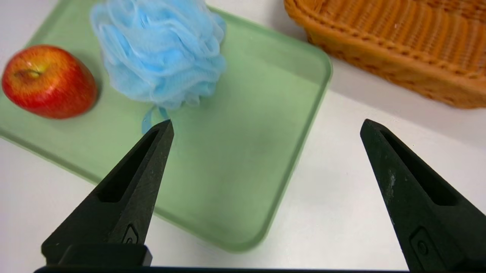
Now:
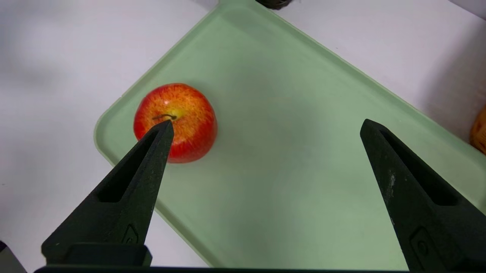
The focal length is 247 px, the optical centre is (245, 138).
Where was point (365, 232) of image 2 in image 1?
[240, 132]
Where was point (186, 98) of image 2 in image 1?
[47, 53]
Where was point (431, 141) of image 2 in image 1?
[279, 50]
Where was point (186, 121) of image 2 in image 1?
[49, 72]
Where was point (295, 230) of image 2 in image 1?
[184, 147]
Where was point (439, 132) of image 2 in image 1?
[283, 41]
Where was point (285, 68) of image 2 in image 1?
hidden
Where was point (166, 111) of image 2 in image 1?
[29, 68]
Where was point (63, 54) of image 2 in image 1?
out of view
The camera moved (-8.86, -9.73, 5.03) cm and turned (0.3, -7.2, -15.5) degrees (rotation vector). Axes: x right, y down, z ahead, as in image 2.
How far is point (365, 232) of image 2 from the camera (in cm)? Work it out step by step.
Same point in image 1: (240, 132)
Lens distortion: small
With the camera's turn undone = (240, 132) rotated by (-0.3, 7.2, 15.5) degrees = (272, 136)
Shift in y = 136 - 232 = -96 px
Pixels from centre = 136 - 138 = -2 px
Depth = (focal length · move down - pixels from centre · move ahead) / shift = (247 · (-9.73) - (-2) · 5.03) / (-96) = (-2403.31 - (-10.06)) / (-96) = -2393.25 / (-96) = 24.9 cm
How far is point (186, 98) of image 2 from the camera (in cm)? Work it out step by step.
Same point in image 1: (47, 53)
Lens distortion: small
With the camera's turn undone = (47, 53) rotated by (-0.3, 7.2, 15.5) degrees = (120, 19)
Shift in y = 19 - 98 = -79 px
Pixels from centre = 19 - 138 = -119 px
Depth = (focal length · move down - pixels from centre · move ahead) / shift = (247 · (-9.73) - (-119) · 5.03) / (-79) = (-2403.31 - (-598.57)) / (-79) = -1804.74 / (-79) = 22.8 cm
